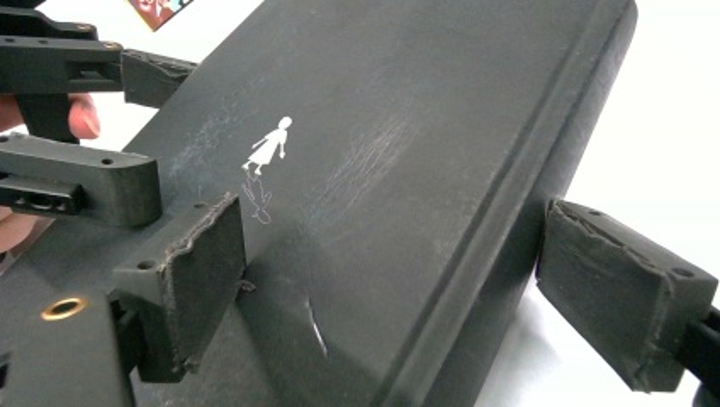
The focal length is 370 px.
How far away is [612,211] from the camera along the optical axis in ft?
0.40

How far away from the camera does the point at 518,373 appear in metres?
0.10

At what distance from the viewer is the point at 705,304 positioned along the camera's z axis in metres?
0.06

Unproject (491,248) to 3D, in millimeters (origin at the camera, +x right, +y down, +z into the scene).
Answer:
(28, 10, 78)

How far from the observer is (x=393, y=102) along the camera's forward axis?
10.2 cm

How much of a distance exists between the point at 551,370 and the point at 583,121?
2.69 inches

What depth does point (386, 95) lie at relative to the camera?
103 mm

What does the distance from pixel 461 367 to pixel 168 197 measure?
3.57 inches

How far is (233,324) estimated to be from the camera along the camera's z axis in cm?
8.4

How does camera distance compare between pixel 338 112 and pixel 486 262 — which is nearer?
pixel 486 262

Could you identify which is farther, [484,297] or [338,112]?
[338,112]

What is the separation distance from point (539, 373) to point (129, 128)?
0.25m

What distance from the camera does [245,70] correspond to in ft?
0.45

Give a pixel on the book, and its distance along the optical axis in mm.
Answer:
(408, 102), 100 mm

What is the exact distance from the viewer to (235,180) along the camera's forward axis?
0.10 meters

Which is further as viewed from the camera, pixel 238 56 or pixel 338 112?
pixel 238 56

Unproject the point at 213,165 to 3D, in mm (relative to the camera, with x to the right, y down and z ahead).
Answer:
(-43, -11, 109)

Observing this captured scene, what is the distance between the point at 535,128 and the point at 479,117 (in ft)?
0.04
